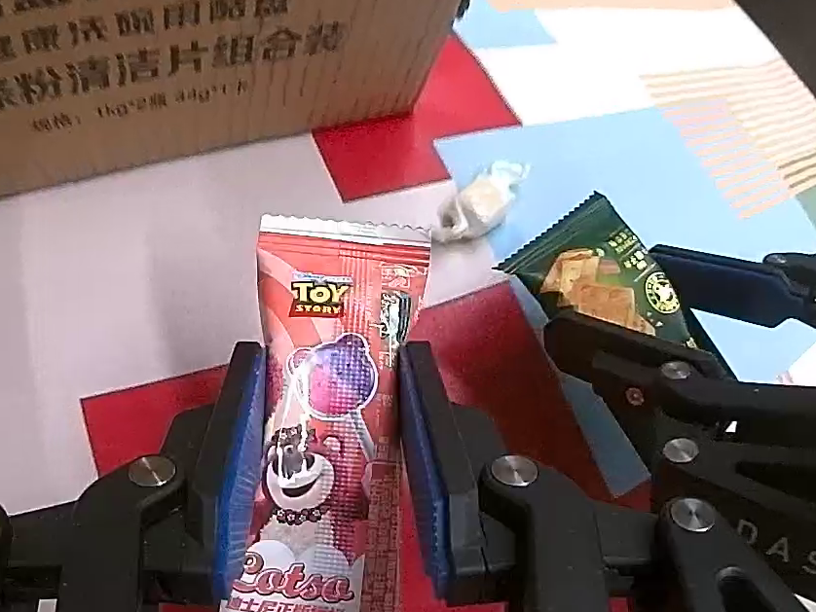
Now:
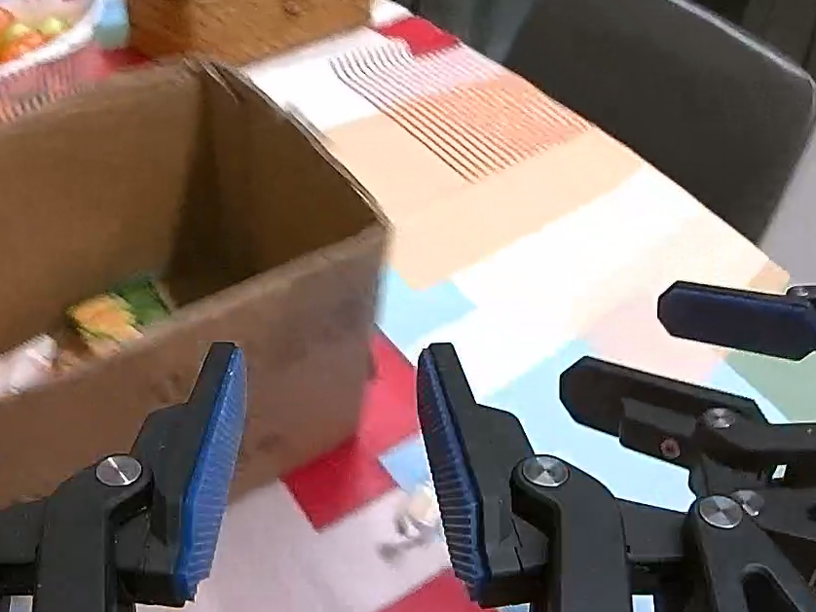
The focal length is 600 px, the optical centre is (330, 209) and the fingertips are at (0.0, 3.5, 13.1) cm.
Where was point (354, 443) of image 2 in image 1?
[406, 120]
